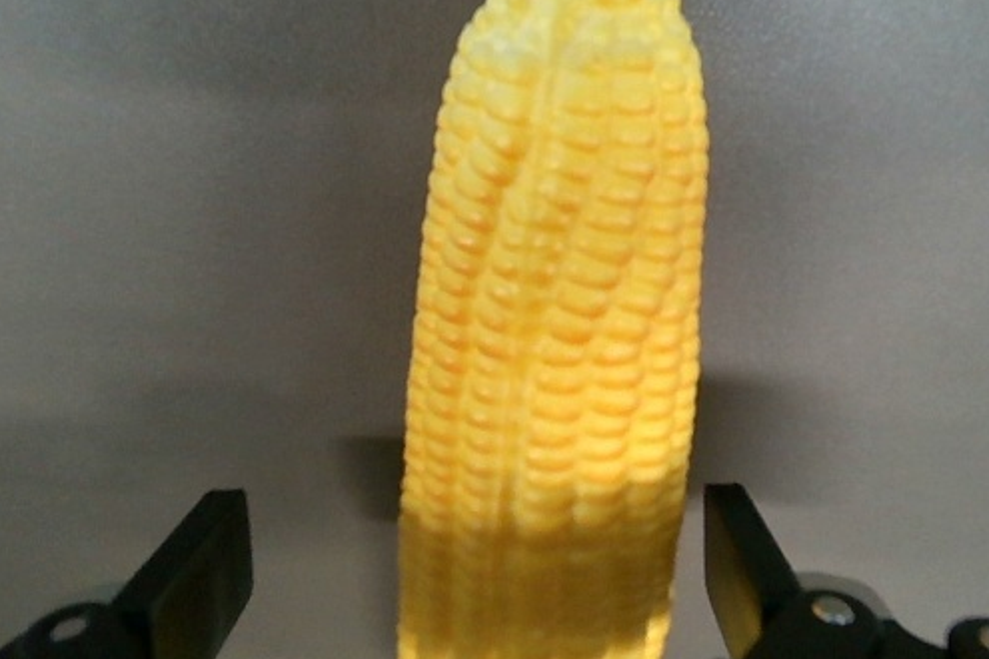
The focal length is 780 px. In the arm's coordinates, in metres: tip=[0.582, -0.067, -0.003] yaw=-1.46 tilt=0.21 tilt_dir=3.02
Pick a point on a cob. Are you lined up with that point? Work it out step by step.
Cob: at (554, 366)
Where the gripper would land: (479, 496)
Offset right in the image ≈ 0.016 m
Offset up in the image ≈ 0.053 m
Image right, in the arm's axes = (cos(yaw), sin(yaw)) = (cos(-1.46), sin(-1.46)) = (0.111, -0.994)
Image up, in the arm's axes = (-sin(yaw), cos(yaw)) = (0.994, 0.111)
Move = offset right × image right + offset up × image up = 0.016 × (0.111, -0.994) + 0.053 × (0.994, 0.111) = (0.054, -0.010) m
Target = tip + move = (0.582, -0.067) + (0.054, -0.010) = (0.636, -0.077) m
Distance to move = √(0.054² + (-0.010)²) = 0.055 m
Lined up (within 0.02 m)? 0.055 ≥ 0.02, so no
